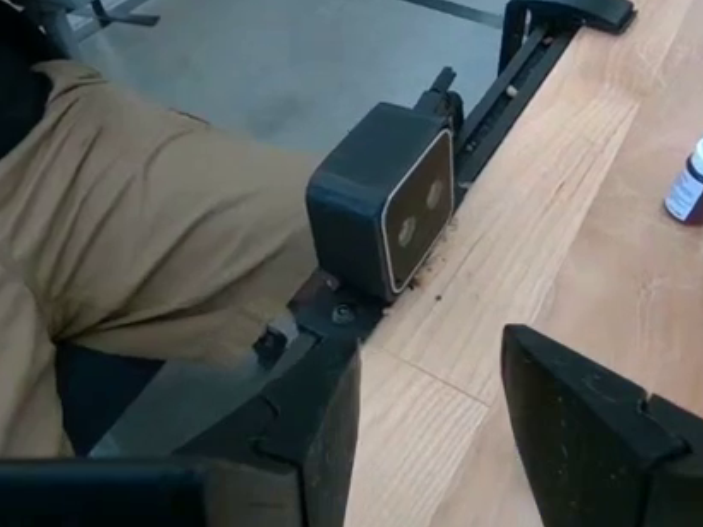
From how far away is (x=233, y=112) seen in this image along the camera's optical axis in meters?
1.53

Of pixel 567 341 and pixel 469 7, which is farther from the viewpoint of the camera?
pixel 469 7

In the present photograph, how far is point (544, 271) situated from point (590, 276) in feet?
0.05

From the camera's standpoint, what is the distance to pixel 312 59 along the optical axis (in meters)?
1.65

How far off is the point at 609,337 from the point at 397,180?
88mm

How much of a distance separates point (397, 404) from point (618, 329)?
0.252ft

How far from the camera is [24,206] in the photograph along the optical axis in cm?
52.2

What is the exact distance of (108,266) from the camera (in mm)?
540

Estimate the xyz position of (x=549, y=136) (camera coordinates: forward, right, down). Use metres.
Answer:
(0.232, 0.085, -0.055)

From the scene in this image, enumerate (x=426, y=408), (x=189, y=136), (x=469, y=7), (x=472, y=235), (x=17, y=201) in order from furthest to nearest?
(x=469, y=7) > (x=189, y=136) > (x=17, y=201) > (x=472, y=235) > (x=426, y=408)

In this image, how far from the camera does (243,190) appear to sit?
1.796ft

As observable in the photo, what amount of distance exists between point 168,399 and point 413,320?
0.72m

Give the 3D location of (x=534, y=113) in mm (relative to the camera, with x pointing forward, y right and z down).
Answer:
(241, 82, -67)

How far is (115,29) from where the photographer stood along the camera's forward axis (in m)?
1.81

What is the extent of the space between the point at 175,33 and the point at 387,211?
6.136 ft

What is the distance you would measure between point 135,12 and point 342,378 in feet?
6.94

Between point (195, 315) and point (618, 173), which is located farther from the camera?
point (195, 315)

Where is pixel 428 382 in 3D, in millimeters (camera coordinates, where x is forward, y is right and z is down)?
(172, 24, 37)

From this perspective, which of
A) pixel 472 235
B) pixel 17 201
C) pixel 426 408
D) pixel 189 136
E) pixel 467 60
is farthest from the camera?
pixel 467 60

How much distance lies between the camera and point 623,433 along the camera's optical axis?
63mm

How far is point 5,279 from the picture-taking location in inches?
19.95

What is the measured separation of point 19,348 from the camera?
48.6 cm

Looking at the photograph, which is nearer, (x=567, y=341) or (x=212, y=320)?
(x=567, y=341)
